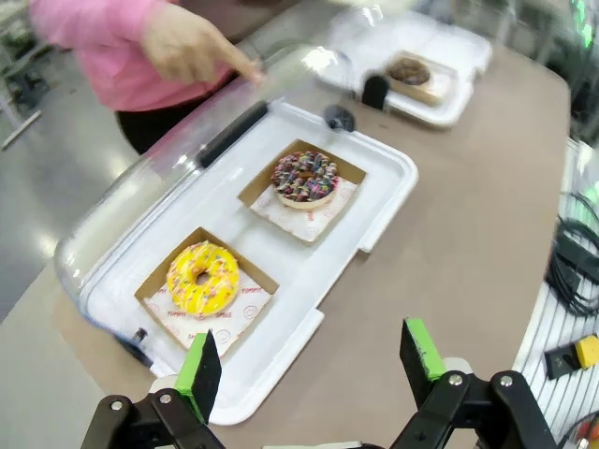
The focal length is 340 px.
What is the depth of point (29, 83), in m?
2.211
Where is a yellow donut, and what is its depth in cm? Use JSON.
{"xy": [202, 299], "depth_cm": 39.0}
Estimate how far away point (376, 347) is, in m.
0.387
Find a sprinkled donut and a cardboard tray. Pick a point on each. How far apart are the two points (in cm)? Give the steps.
Sprinkled donut: at (304, 180), depth ≈ 46.6 cm
Cardboard tray: at (348, 170), depth ≈ 49.4 cm
Difference across the image ≈ 6.8 cm
Depth difference = 49.4 - 46.6 = 2.8 cm
Distance = √(difference across the image² + depth difference²) = √(6.8² + 2.8²) = 7.4 cm
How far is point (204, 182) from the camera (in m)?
0.518
